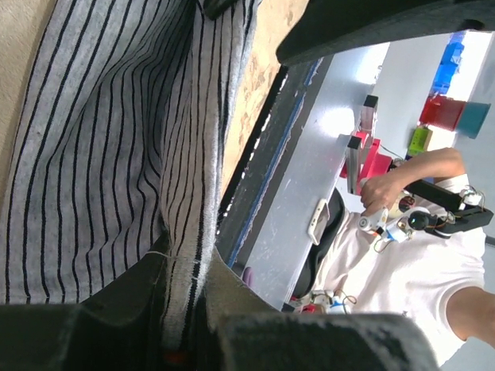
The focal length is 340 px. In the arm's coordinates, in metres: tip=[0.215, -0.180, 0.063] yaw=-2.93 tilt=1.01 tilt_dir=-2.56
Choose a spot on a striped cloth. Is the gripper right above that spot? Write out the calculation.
Striped cloth: pixel (115, 171)
Going straight down, the gripper lands at: (154, 222)
Offset right in the image ≈ -0.008 m
Offset up in the image ≈ 0.025 m
Image right, in the arm's axes = (cos(yaw), sin(yaw)) = (cos(-2.93), sin(-2.93)) = (-0.978, -0.210)
Image up, in the arm's axes = (-sin(yaw), cos(yaw)) = (0.210, -0.978)
Move = offset right × image right + offset up × image up = -0.008 × (-0.978, -0.210) + 0.025 × (0.210, -0.978) = (0.013, -0.023) m
Goal = tip + move = (0.215, -0.180) + (0.013, -0.023) = (0.228, -0.203) m
Length of the move = √(0.013² + (-0.023)²) = 0.026 m
Lined up (within 0.02 m)? 0.026 ≥ 0.02, so no
